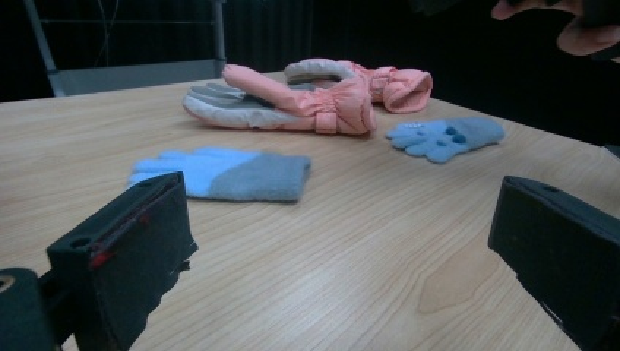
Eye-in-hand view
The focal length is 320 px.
(1) How far does pixel column 288, row 24 lie from the point of view of this shot?
Solution: 53 inches
(2) How far does pixel column 521, row 148 lie from the point of view of this shot?
Solution: 14 inches
(3) How far does pixel column 79, row 108 lie from the point of view of this shot?
Solution: 15 inches
(4) How far does pixel column 182, row 41 lie from the point of view of this shot?
Solution: 50 inches
(5) How far does pixel column 114, row 136 lie from the point of view of this shot?
Solution: 12 inches
(6) How far does pixel column 100, row 15 lie from the point of view of this shot?
Solution: 44 inches
